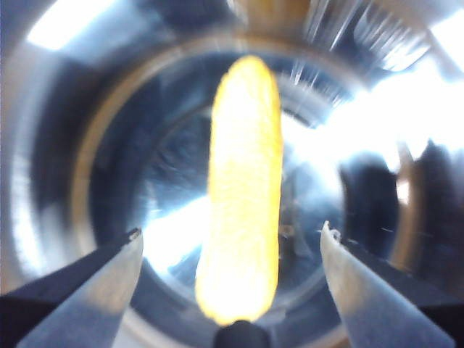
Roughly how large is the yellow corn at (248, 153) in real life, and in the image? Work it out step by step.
Real size ≈ 13.8 cm
Endpoints: (232, 321), (258, 58)
Size in pixels = √((258 - 232)² + (321 - 58)²) = 264 px
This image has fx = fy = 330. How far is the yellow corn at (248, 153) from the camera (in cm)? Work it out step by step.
Distance from the camera = focal length · real size / size in pixels = 330 · 13.8 / 264 = 17.2 cm
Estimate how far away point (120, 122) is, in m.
0.20
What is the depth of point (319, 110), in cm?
21.6
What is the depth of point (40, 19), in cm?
17.9
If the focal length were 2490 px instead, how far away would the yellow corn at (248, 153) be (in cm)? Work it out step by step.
Distance from the camera = focal length · real size / size in pixels = 2490 · 13.8 / 264 = 130.2 cm
